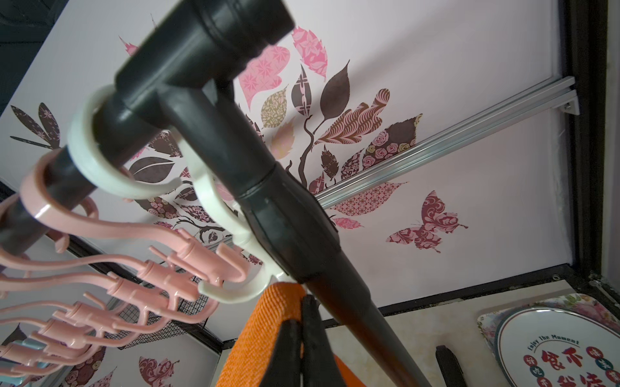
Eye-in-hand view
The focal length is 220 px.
Seen from the camera, the spot at (312, 147) lies at a depth of 471 millimetres.
The segment joining the spot at (369, 169) and the spot at (506, 13) has a length of 302 millimetres.
The image puts the spot at (382, 56) at a depth of 374 millimetres.
The range from the camera to the spot at (505, 328) is 478 millimetres.
In camera coordinates, the spot at (369, 169) has a depth of 474 millimetres.
From the viewpoint of this photo, the spot at (91, 21) is 376 millimetres away.
